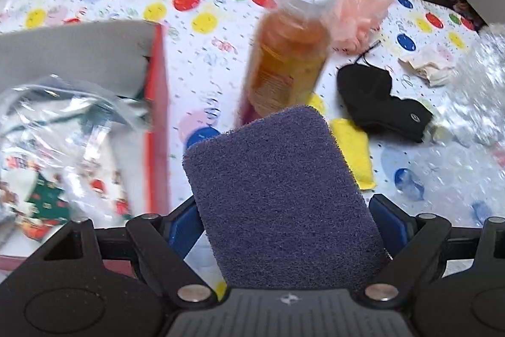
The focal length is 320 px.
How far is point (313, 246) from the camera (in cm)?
11.2
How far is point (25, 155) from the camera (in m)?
0.21
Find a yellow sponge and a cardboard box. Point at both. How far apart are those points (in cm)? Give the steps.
Yellow sponge: at (351, 139), depth ≈ 35.0 cm
Cardboard box: at (119, 56), depth ≈ 28.3 cm
Gap across the image ≈ 25.3 cm
Depth gap = 35.0 - 28.3 = 6.7 cm
Straight-line distance = sqrt(gap across the image^2 + depth gap^2) = sqrt(25.3^2 + 6.7^2) = 26.2 cm
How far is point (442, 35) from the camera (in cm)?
57.6
